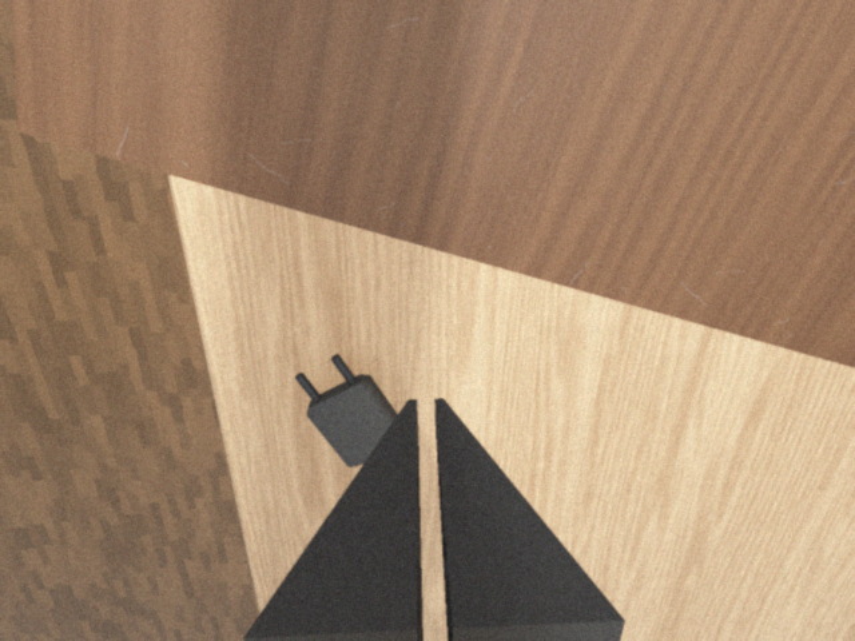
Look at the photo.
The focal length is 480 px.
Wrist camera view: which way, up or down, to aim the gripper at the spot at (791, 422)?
down
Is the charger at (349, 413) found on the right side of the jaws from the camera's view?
nope
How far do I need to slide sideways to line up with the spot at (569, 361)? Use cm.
right 6.9
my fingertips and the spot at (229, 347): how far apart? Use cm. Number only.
11.3
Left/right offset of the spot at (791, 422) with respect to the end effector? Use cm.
right 18.7
